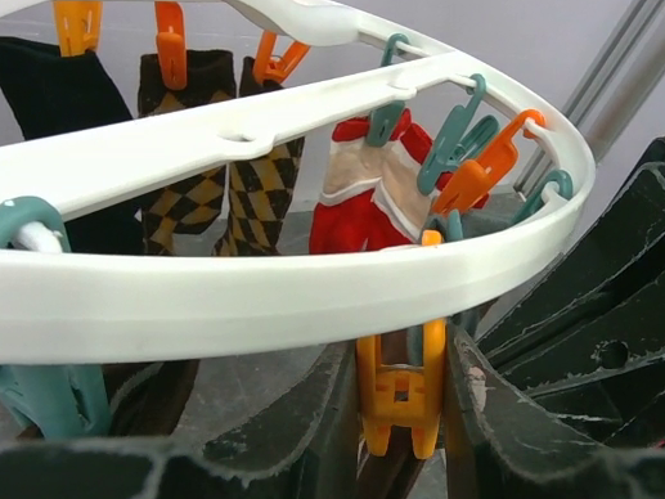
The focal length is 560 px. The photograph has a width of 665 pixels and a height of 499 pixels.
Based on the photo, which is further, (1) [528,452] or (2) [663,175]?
(2) [663,175]

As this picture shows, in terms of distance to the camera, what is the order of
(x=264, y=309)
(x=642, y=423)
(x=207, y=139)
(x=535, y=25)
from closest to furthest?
(x=264, y=309)
(x=207, y=139)
(x=642, y=423)
(x=535, y=25)

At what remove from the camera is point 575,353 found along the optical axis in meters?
0.16

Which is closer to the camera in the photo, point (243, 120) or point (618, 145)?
point (243, 120)

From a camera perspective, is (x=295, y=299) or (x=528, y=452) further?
(x=295, y=299)

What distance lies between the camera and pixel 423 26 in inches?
25.60

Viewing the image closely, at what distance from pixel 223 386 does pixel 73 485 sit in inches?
22.98

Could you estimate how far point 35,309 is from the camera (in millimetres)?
95

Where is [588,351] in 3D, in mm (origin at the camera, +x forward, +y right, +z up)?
(155, 76, -30)

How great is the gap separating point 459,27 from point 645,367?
600mm

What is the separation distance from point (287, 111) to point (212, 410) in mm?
476

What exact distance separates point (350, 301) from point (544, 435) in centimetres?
4.5

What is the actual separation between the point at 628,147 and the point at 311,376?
807mm

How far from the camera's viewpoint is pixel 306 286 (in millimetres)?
101

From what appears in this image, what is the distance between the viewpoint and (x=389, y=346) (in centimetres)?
12.7

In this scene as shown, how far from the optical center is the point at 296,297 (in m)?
0.10

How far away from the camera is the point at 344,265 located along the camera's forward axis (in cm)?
10.3

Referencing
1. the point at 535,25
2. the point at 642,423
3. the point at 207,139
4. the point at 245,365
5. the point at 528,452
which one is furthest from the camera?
the point at 535,25

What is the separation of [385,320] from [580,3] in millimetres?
740

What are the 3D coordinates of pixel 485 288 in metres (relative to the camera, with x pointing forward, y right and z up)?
(0.122, 0.035, -0.009)

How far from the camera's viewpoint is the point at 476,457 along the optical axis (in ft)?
0.24

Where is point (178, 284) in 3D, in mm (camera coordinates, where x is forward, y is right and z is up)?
(96, -25, -6)

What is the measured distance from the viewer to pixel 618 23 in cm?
73.7
